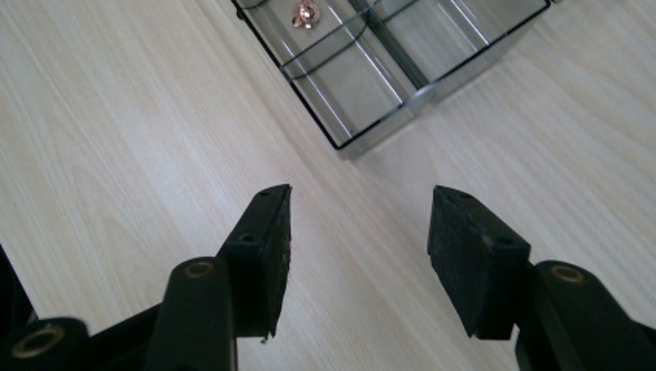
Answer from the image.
Can you see the box? Yes or no? Answer: Yes.
How far is pixel (568, 201) from me, looking through this camera (millimeters)? Roughly is fine. Answer: 189mm.
